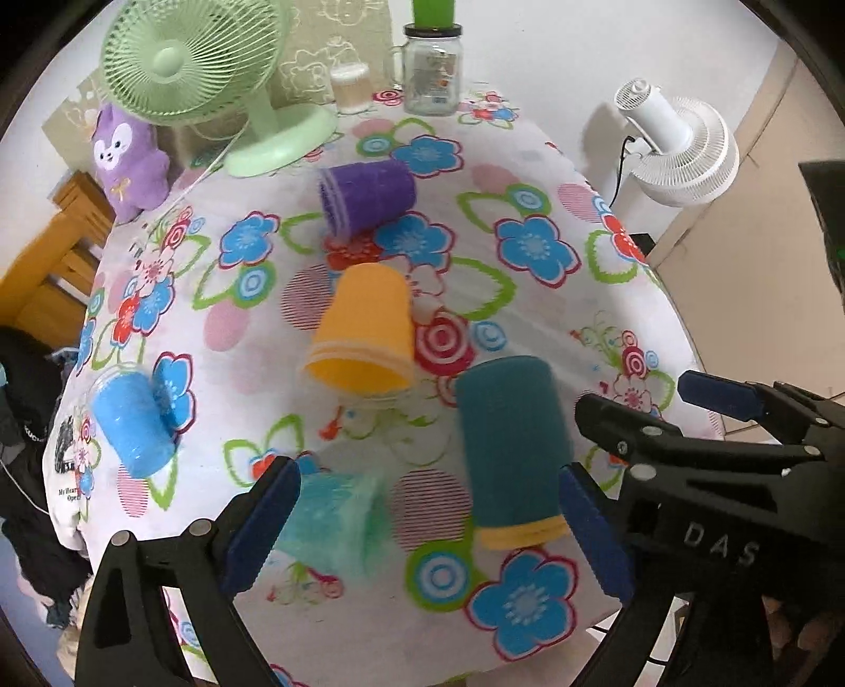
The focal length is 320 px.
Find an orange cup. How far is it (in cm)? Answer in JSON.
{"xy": [362, 346], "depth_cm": 17.1}
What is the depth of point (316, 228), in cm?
28.5
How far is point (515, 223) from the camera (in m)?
0.282
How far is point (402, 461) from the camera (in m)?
0.218
